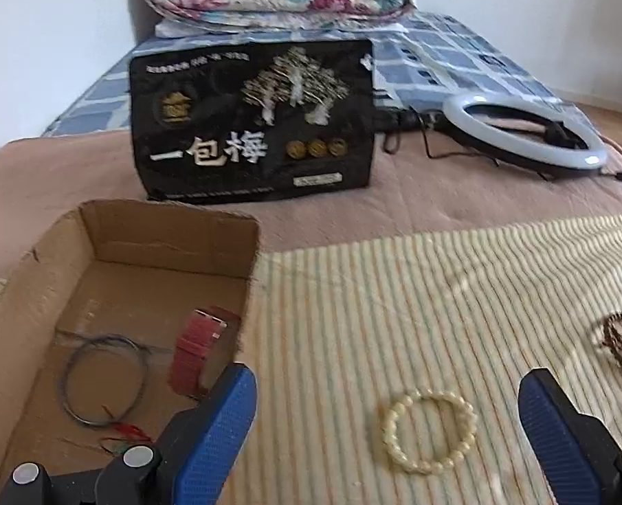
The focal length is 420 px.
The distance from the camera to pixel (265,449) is 23.4 centimeters.
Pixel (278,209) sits 41.2 centimeters from the camera.
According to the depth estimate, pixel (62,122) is 63.0 centimeters from the camera.
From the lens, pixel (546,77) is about 157.5 centimeters away.
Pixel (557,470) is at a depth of 7.5 centimeters.
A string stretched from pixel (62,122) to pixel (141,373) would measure 57.9 centimeters.
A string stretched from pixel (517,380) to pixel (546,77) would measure 181.7 centimeters.
